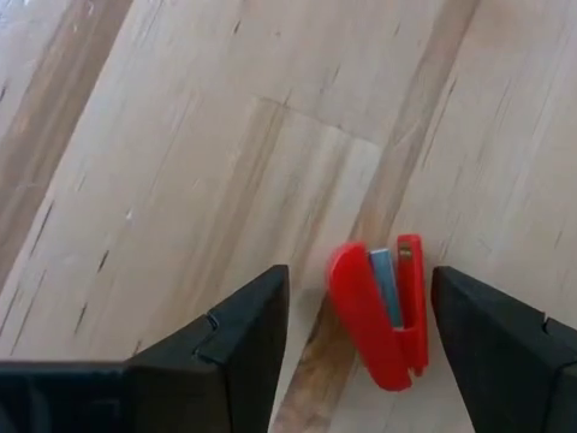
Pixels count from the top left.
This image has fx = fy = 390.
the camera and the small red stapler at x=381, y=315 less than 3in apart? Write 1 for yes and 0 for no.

0

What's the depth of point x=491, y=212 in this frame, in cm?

12.0

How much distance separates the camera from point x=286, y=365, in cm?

11.8

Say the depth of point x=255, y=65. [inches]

4.9

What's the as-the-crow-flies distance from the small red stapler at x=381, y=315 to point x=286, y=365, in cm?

3.6

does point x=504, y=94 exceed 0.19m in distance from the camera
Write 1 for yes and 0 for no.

0

